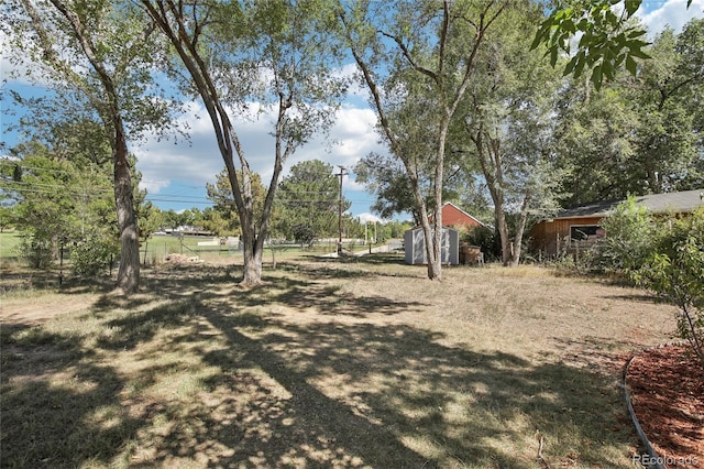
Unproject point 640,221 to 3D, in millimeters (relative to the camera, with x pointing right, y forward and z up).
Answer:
(9337, 11133, 409)

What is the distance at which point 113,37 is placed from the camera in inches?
317

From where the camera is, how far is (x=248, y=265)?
37.1 feet

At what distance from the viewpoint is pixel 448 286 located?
460 inches

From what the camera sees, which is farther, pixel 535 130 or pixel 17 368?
pixel 535 130

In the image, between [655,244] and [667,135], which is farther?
[667,135]

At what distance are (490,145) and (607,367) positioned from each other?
15.4 metres

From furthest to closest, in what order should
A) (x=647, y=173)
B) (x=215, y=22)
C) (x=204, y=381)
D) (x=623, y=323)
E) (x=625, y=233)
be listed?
(x=647, y=173), (x=625, y=233), (x=215, y=22), (x=623, y=323), (x=204, y=381)

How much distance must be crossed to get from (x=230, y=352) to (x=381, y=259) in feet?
69.9

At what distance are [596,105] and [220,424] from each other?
1999cm

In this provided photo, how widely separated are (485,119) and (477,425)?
15477 millimetres

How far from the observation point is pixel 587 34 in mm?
2232

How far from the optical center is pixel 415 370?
446cm

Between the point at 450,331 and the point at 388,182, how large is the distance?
793 inches

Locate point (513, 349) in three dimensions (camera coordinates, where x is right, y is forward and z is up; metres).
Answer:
(2.49, 5.31, -1.77)

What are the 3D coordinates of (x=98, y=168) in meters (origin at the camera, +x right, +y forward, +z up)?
(-15.65, 21.25, 4.04)

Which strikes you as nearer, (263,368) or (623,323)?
(263,368)

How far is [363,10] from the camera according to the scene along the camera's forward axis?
11.9 m

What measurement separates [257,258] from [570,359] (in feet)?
30.1

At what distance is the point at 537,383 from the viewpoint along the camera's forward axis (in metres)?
4.06

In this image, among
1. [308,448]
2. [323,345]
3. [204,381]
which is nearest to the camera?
[308,448]

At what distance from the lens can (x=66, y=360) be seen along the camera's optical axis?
463cm

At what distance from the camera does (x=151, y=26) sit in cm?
985
